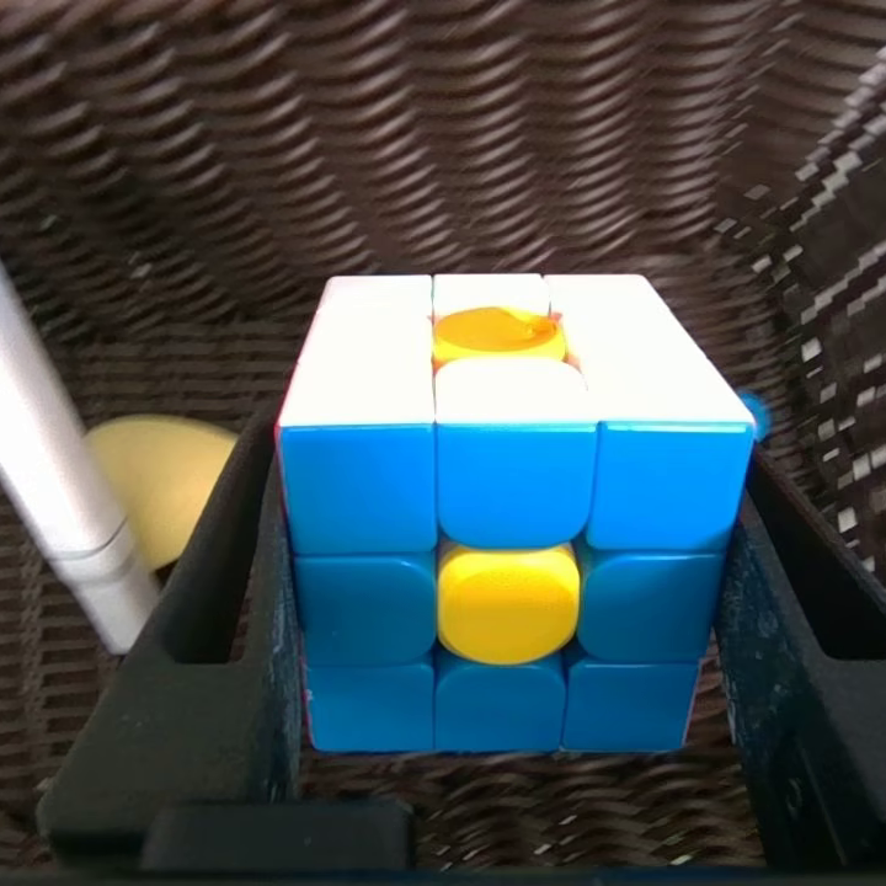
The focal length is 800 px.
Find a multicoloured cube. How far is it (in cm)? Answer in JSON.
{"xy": [514, 475], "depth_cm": 10.5}
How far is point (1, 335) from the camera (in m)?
0.14
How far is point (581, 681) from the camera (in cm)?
12.1
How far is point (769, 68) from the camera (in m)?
0.15
